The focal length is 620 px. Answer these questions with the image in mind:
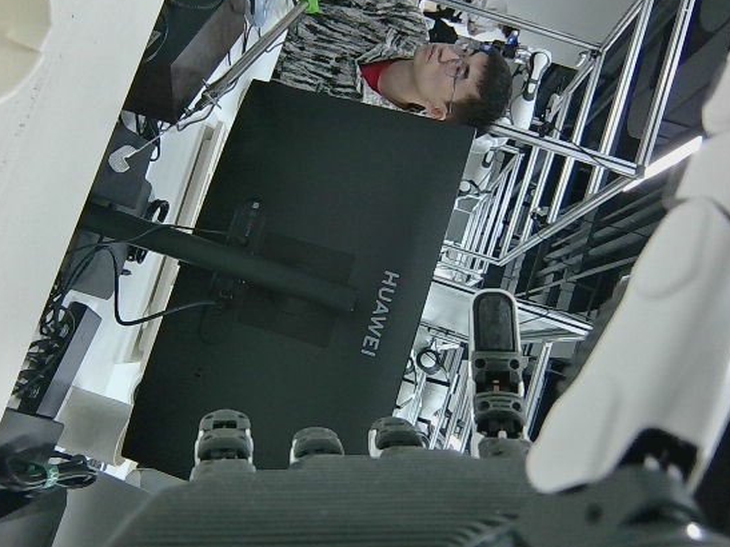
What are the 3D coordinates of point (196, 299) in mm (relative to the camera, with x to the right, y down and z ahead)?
(-214, 33, 783)

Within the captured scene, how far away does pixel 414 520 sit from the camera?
0.09m

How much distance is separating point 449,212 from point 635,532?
2.309 feet

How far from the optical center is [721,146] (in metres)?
0.09

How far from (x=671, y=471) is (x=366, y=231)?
2.286 ft

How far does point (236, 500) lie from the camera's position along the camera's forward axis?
0.10 m

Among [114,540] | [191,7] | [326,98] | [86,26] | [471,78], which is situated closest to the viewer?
[114,540]

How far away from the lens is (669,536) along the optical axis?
7.5 cm

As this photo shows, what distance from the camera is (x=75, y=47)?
1.555 feet

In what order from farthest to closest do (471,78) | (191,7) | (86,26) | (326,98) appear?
(471,78), (326,98), (191,7), (86,26)

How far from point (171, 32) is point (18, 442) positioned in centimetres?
47.3

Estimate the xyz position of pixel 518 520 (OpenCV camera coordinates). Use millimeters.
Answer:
(22, 36, 89)

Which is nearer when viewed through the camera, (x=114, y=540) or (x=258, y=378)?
(x=114, y=540)

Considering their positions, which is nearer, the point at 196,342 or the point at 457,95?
the point at 196,342

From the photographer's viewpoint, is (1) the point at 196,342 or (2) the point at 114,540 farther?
(1) the point at 196,342

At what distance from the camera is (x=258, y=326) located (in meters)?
0.76

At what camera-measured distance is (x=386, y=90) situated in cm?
157.9

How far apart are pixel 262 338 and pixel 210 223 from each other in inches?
6.56

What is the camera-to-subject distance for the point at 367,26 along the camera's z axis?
156.0cm

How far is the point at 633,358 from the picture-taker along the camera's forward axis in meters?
0.08

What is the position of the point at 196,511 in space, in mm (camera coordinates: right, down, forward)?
(-27, 38, 97)

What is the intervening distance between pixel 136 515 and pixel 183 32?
67.6 cm

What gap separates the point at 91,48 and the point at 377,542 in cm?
51.0
